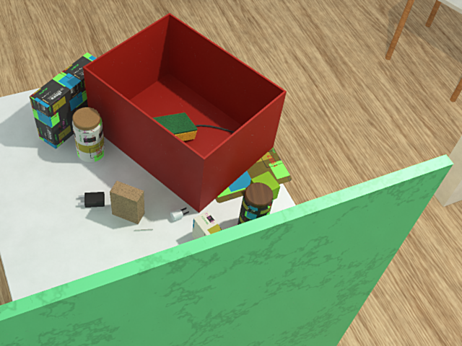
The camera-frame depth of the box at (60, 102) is 1.51 m.
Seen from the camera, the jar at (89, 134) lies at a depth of 1.49 m.
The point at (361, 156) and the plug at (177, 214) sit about 1.36 m from each other.
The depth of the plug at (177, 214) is 1.49 m.
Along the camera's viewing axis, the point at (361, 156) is 2.64 m out.
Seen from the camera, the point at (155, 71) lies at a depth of 1.74 m.
